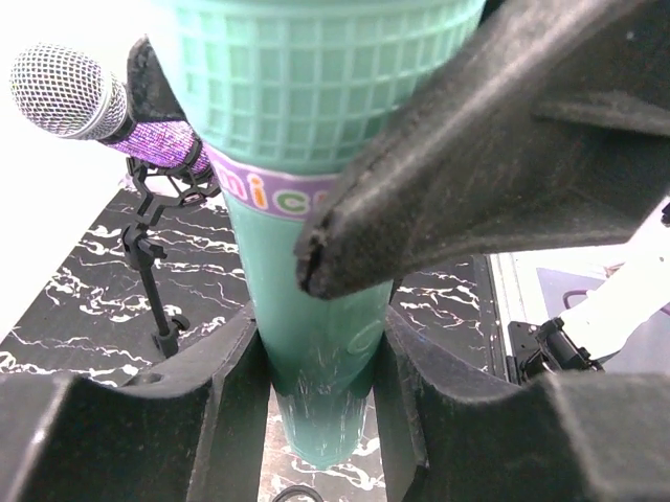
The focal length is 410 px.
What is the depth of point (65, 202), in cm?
66.0
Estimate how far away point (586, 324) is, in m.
0.504
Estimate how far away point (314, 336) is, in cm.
9.2
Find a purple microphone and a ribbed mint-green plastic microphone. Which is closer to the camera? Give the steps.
Purple microphone: pixel (75, 99), depth ≈ 20.7 cm
Ribbed mint-green plastic microphone: pixel (285, 84), depth ≈ 4.8 cm
Comparison: 4.8 < 20.7
Closer to the camera: ribbed mint-green plastic microphone
